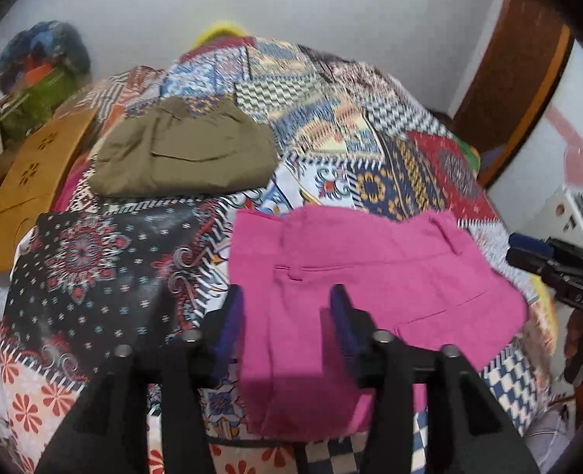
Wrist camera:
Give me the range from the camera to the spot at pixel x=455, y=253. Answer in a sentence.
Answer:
The depth is 0.183 m.
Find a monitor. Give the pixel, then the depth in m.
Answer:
I can't spot any monitor.
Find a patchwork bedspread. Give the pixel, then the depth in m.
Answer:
x=344, y=117, 0.326 m
